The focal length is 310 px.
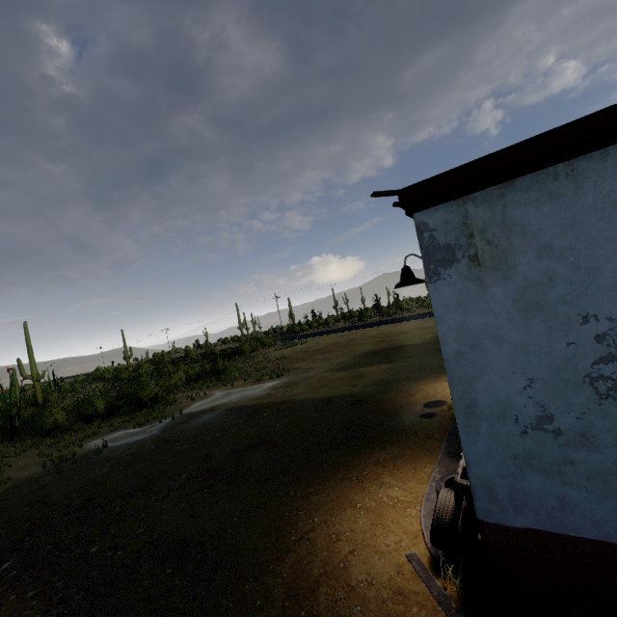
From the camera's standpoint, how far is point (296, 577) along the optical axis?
4.00 m

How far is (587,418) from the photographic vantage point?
2576mm

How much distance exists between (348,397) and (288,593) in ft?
27.6

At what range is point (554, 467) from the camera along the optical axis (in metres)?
2.73

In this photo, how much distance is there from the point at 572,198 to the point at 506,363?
148cm

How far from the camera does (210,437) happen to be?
1109cm

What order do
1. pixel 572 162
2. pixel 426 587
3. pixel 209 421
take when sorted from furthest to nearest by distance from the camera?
pixel 209 421 → pixel 426 587 → pixel 572 162

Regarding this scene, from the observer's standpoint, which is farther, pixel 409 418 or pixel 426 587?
pixel 409 418

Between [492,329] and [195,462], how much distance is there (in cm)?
909

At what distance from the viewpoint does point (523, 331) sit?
2.75 meters

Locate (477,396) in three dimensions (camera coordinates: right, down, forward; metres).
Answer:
(1.65, 0.86, 3.01)

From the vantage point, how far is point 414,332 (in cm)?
2608

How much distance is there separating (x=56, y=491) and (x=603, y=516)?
1289cm

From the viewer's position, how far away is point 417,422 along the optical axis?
313 inches

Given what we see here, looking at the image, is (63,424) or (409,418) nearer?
(409,418)

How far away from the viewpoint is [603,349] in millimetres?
2477

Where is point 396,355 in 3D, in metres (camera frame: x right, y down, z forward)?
(5.29, 2.80, 18.50)

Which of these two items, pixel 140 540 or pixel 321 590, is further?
pixel 140 540

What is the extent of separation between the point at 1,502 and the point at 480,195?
49.4 feet

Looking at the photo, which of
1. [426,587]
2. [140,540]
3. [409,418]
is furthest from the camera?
[409,418]

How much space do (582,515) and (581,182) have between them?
2796 mm

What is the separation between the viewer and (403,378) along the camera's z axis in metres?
13.1

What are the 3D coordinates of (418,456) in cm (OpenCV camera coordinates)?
(225, 302, 630)
